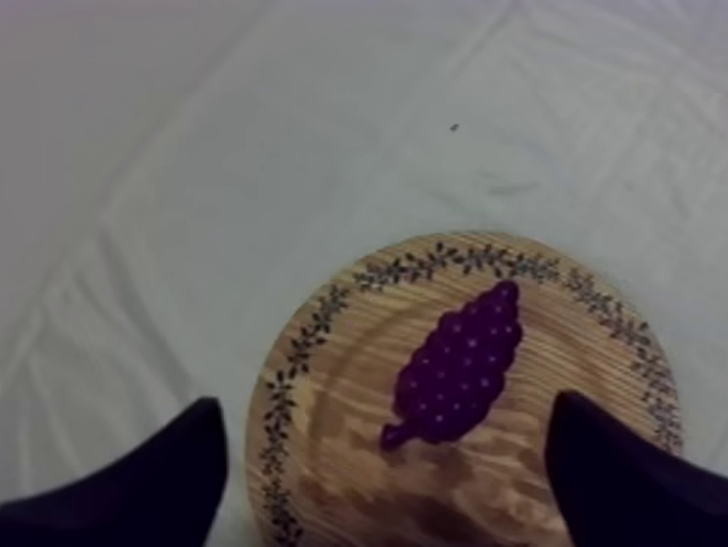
depth from camera for the point at [137, 34]
Roughly is fine. Don't use digits.
Answer: Six hundred twelve millimetres.
Tell me the distance from the viewpoint to the point at [688, 226]. Roughly is fine. Don't use digits.
Answer: Three hundred ninety-nine millimetres.
How far does the camera sit from the point at [635, 376]? Roughly is fine. Don't use digits.
Answer: Three hundred seventy-three millimetres.
